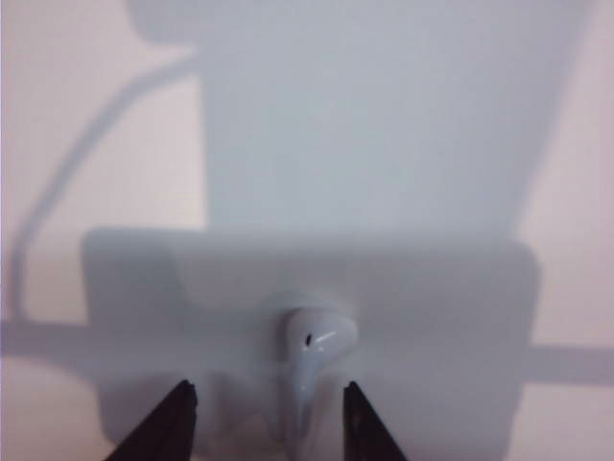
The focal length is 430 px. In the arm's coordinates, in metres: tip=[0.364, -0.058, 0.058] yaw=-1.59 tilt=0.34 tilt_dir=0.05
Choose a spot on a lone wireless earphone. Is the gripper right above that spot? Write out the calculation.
Lone wireless earphone: pixel (308, 365)
Going straight down, the gripper lands at: (280, 360)
Offset right in the picture ≈ 0.008 m
Offset up in the picture ≈ 0.001 m
Picture right, in the arm's axes = (cos(yaw), sin(yaw)) = (cos(-1.59), sin(-1.59)) = (-0.019, -1.000)
Picture up, in the arm's axes = (-sin(yaw), cos(yaw)) = (1.000, -0.019)
Move = offset right * picture right + offset up * picture up = 0.008 * (-0.019, -1.000) + 0.001 * (1.000, -0.019) = (0.001, -0.008) m
Target = tip + move = (0.364, -0.058) + (0.001, -0.008) = (0.365, -0.066) m
Distance to move = sqrt(0.001^2 + (-0.008)^2) = 0.008 m
Lined up (within 0.02 m)? 0.008 < 0.02, so yes
